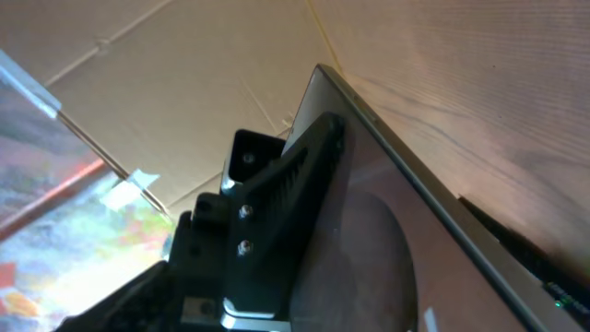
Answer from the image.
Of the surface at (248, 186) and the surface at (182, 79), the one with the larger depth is the surface at (182, 79).
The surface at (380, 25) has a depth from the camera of 42.9 cm.
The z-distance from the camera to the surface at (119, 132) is 68.8 cm.
